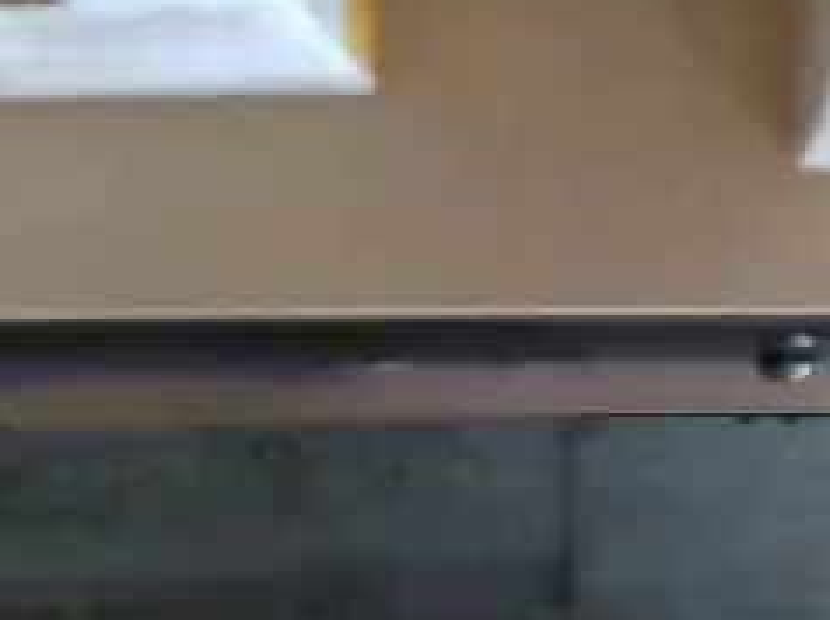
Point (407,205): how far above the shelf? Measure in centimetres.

It's 0.0 cm up.

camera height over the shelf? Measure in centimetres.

It's 28.1 cm up.

